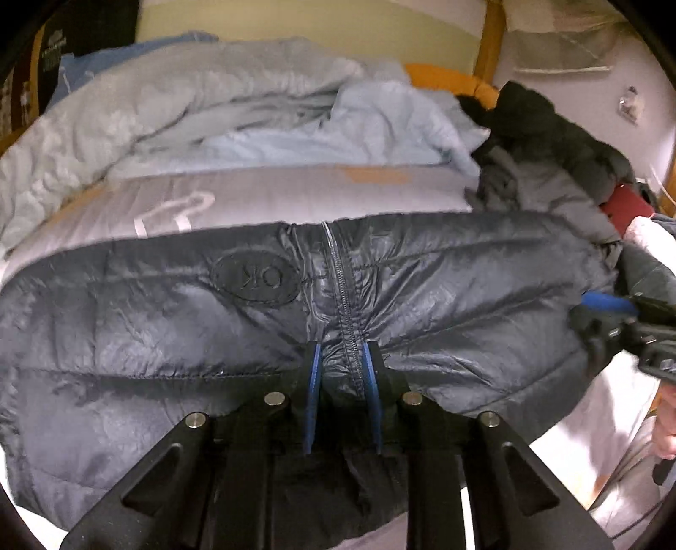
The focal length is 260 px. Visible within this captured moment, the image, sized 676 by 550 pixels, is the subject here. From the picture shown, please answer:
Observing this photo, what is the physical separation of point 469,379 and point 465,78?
1095mm

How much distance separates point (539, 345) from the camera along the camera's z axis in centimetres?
11.2

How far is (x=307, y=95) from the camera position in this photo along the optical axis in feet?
1.683

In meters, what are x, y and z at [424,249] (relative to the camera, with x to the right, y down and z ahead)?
(0.049, -0.018, 0.136)

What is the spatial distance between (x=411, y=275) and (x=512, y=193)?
0.972ft

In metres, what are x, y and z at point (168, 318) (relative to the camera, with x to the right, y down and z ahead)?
(-0.078, 0.017, 0.103)

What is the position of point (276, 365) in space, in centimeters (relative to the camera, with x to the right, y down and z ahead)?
(-2.6, 3.6, 10.6)

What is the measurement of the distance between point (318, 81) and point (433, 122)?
295mm

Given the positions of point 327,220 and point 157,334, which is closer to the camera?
point 157,334

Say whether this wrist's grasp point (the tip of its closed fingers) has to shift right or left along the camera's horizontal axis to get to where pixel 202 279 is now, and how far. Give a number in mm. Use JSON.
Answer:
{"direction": "left", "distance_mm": 64}

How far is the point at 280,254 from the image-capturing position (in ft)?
0.430

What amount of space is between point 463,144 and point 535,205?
0.954 ft

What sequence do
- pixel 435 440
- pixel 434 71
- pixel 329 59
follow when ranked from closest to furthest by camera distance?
pixel 435 440
pixel 329 59
pixel 434 71

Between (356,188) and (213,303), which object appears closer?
(213,303)

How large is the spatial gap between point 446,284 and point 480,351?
0.040 m

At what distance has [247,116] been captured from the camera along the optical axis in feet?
1.431

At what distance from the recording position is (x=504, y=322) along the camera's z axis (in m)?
0.120

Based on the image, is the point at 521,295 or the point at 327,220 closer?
the point at 521,295

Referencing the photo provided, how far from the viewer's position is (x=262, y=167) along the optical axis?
0.394 metres

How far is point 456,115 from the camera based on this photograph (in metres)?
0.620

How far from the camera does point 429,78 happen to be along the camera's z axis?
0.667 m

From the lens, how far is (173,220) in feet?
0.903

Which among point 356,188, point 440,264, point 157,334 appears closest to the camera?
point 157,334

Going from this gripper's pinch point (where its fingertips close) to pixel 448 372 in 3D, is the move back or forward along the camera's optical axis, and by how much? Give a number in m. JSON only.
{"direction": "back", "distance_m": 0.022}

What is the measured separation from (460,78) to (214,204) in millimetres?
992

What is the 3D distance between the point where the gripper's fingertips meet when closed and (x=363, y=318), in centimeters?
2.3

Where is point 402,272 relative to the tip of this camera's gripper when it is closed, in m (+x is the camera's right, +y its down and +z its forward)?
(0.034, -0.040, 0.001)
